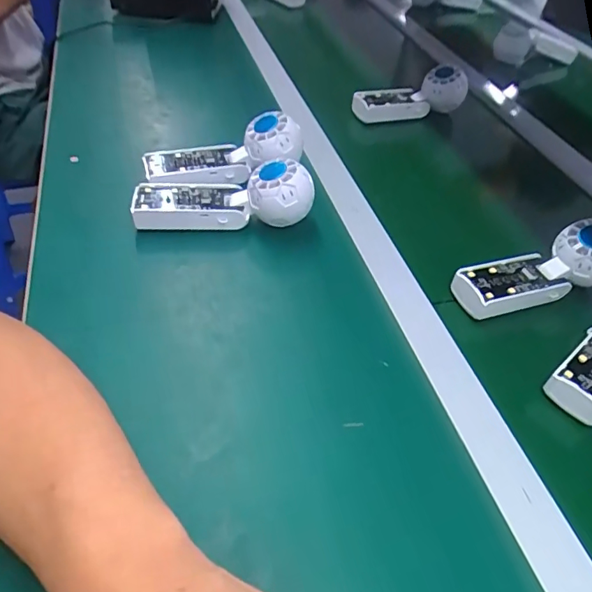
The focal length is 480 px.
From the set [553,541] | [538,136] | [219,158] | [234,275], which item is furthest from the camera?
[538,136]

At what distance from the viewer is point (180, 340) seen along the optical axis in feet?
1.29

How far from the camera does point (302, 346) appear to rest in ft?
1.27

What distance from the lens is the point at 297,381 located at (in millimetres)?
364

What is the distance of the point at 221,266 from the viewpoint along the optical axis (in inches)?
17.20

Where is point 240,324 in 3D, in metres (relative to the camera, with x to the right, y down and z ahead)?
(-0.047, 0.024, 0.403)

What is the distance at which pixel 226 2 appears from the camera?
3.307 feet

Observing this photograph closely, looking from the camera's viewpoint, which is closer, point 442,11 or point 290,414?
point 290,414

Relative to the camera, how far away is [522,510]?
0.31 m

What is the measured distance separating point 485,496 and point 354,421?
0.329 ft

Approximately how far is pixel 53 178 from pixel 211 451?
90.0 centimetres

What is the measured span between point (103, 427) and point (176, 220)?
0.24m

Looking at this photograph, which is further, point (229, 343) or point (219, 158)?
point (219, 158)

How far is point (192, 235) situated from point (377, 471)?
0.899ft

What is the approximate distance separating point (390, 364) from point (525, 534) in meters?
0.14

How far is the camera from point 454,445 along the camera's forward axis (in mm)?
341

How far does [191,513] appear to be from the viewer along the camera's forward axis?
0.942 feet

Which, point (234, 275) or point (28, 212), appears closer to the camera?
point (234, 275)

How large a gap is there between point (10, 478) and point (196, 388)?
5.51 inches

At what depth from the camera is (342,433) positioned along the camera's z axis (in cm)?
33.9

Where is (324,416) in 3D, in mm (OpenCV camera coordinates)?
(20, 87, 346)

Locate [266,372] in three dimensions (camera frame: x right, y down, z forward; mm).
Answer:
(-22, 59, 368)

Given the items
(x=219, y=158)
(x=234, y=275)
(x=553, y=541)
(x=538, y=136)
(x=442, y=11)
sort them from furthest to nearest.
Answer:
(x=442, y=11)
(x=538, y=136)
(x=219, y=158)
(x=234, y=275)
(x=553, y=541)
